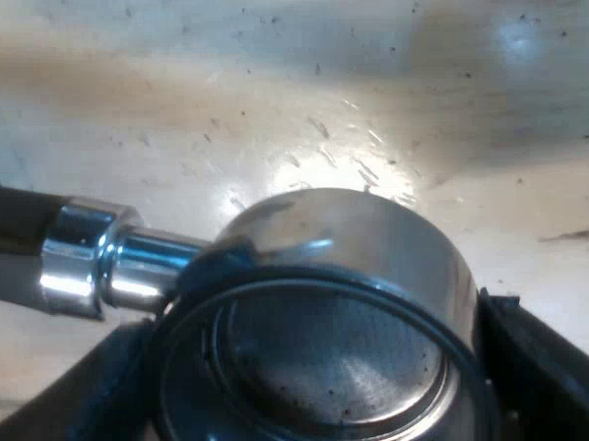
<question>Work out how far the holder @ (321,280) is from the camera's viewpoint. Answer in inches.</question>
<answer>3.7</answer>
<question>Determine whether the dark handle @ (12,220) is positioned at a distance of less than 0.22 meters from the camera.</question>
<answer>Yes.</answer>
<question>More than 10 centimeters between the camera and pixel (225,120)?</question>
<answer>Yes.</answer>
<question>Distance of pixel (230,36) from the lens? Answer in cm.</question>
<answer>21.0</answer>
